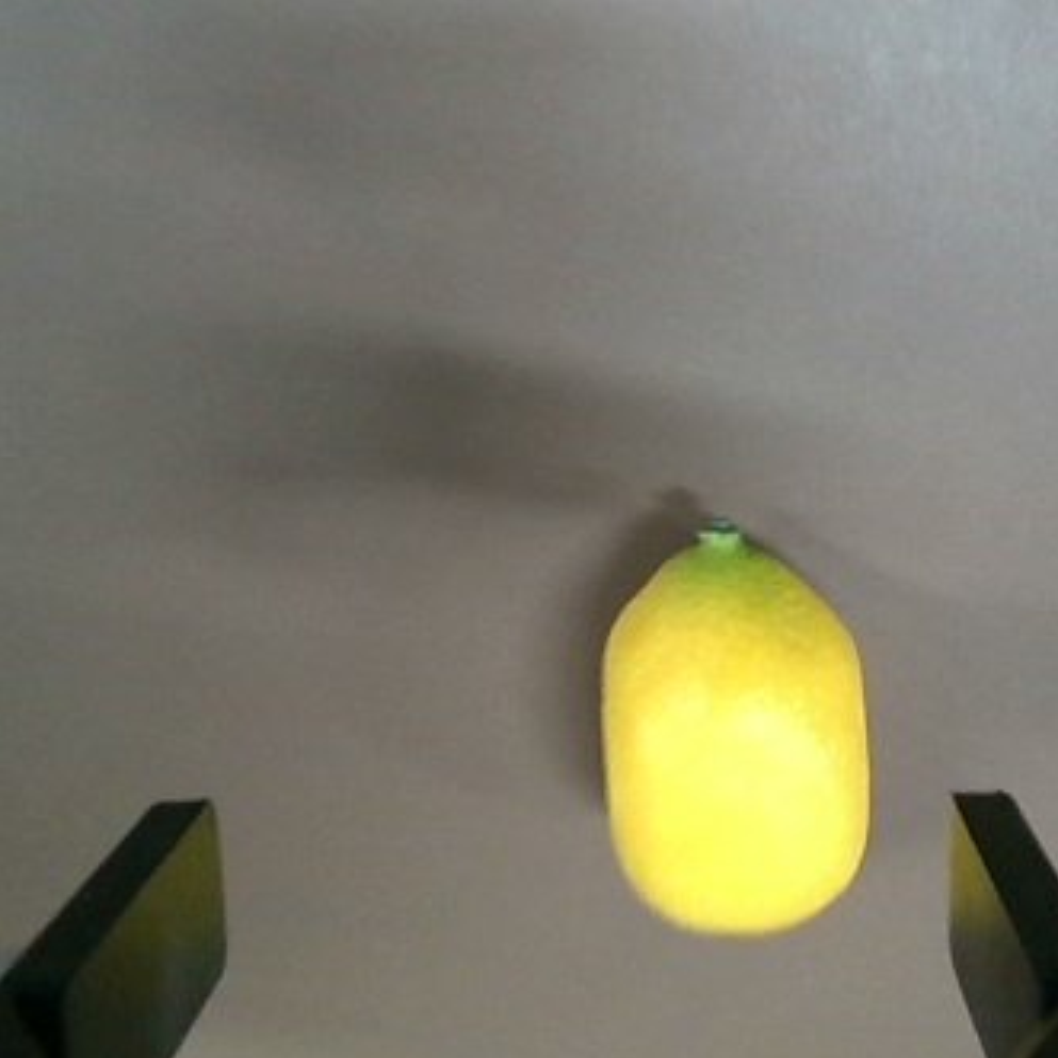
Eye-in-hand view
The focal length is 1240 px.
How wide does the hand have to open to take the lemon?
(a) 27 mm (b) 13 mm (c) 106 mm (d) 53 mm
(d)
